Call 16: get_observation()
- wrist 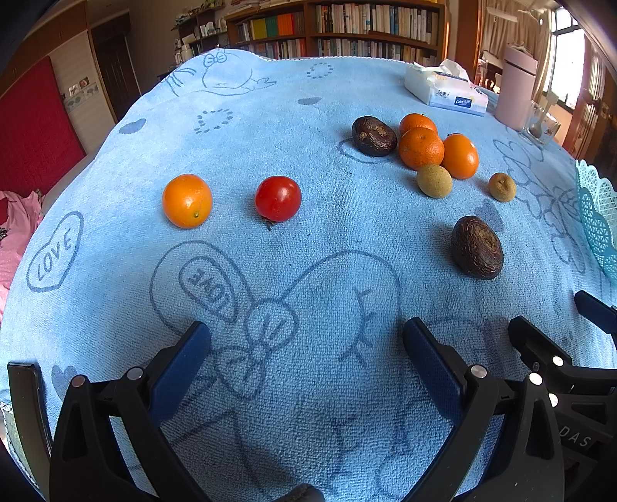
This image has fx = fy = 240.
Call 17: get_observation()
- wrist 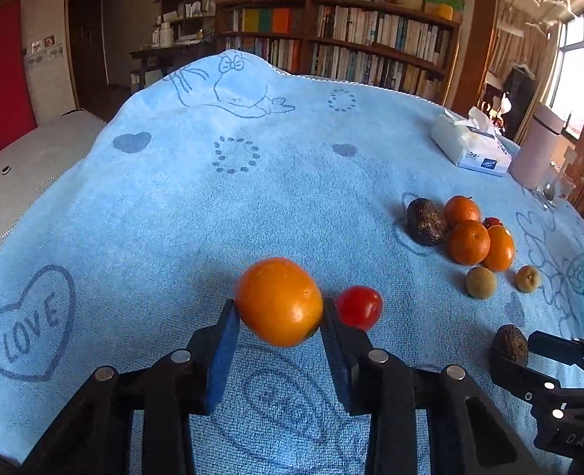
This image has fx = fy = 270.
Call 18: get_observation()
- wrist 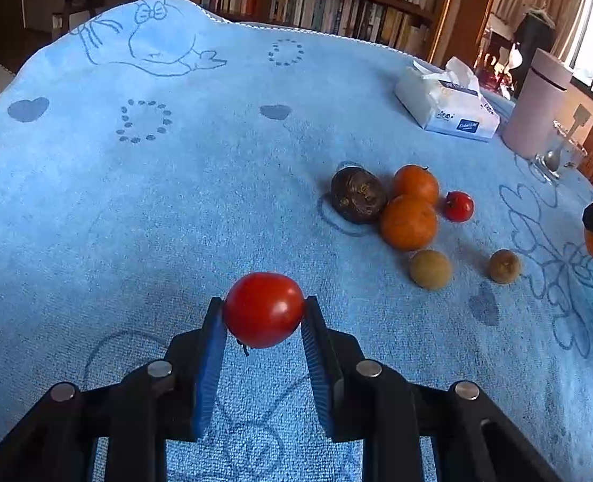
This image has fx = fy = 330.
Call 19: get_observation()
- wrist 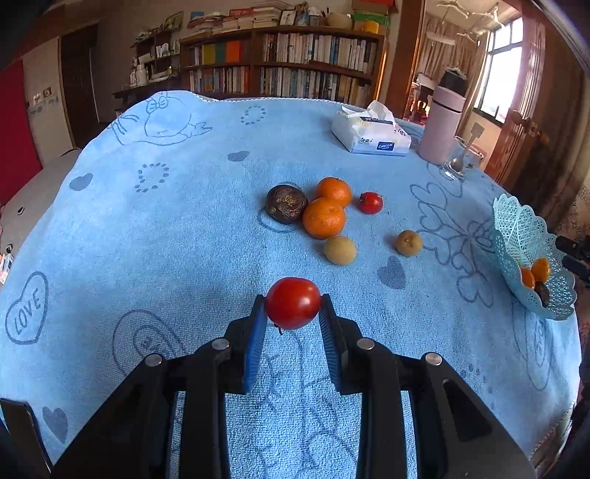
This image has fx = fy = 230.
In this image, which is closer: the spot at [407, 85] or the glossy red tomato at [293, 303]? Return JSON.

{"value": "glossy red tomato at [293, 303]"}

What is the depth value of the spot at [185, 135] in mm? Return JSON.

{"value_mm": 342}

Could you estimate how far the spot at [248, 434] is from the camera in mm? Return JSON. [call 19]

{"value_mm": 100}

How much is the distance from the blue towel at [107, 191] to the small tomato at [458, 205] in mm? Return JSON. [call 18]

{"value_mm": 265}

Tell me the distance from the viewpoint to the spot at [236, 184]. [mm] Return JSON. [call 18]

{"value_mm": 227}

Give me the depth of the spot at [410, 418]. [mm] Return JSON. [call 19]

{"value_mm": 93}

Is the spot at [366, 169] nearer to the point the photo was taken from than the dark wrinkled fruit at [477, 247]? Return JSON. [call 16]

{"value": false}

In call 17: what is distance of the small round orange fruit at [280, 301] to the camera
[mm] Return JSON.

{"value_mm": 100}

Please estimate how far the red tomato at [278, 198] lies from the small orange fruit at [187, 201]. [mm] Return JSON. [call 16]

{"value_mm": 60}

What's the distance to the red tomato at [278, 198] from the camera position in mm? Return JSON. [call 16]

{"value_mm": 134}

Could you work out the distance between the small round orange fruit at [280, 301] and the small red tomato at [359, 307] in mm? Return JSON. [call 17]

{"value_mm": 56}

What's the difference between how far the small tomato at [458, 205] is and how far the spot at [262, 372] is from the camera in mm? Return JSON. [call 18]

{"value_mm": 96}

